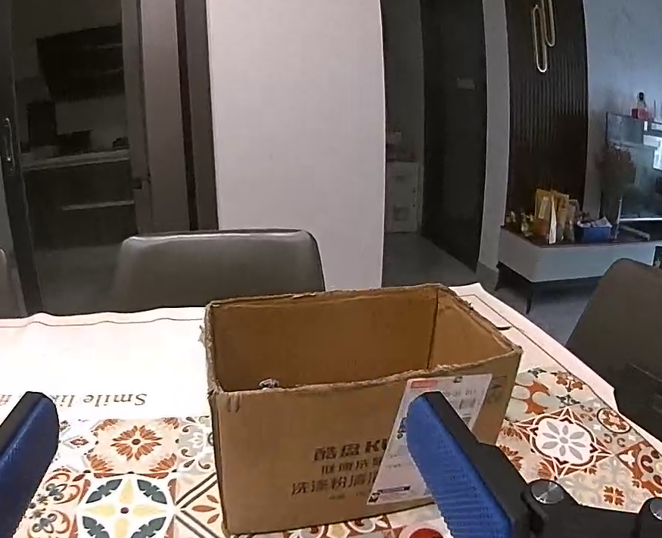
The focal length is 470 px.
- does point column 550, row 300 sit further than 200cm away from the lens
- Yes.
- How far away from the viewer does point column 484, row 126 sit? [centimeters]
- I'd say 279.6cm.
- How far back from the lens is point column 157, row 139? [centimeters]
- Depth: 153.4cm.
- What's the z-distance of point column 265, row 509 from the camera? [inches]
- 12.6in, roughly.
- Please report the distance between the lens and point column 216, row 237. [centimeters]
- Looks like 78.9cm.
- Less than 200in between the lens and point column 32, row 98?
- Yes.
